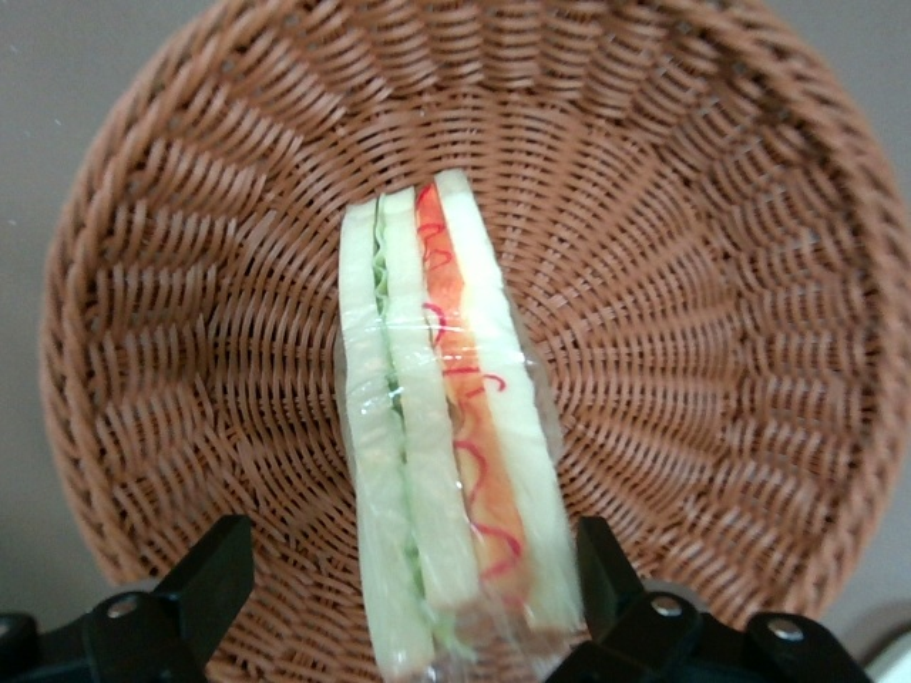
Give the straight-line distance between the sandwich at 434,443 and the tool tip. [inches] 1.6 inches from the fingertips.
